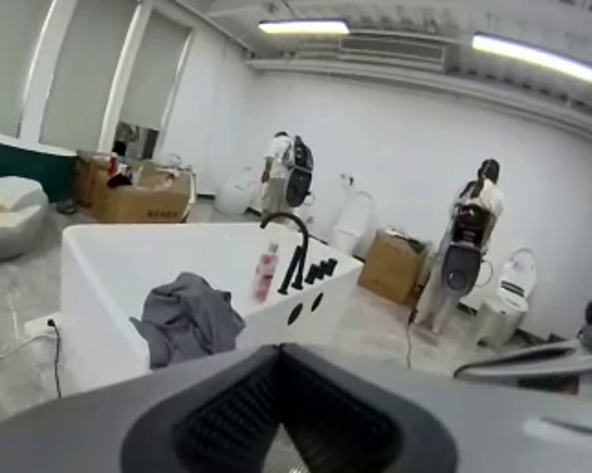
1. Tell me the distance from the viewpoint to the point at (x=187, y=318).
approximately 1.9 ft
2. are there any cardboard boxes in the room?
Yes, there are cardboard boxes on the floor, including one by the left wall and one near the toilets.
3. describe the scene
A white-walled room with a white bathtub in the foreground, holding some fabric and a bottle near its tap. Behind it, two people wearing bulky dark backpack gear stand with their backs to the camera, near toilets and cardboard boxes. Blinds cover the windows on the left and strip lights hang from the ceiling.
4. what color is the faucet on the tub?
The faucet is black.
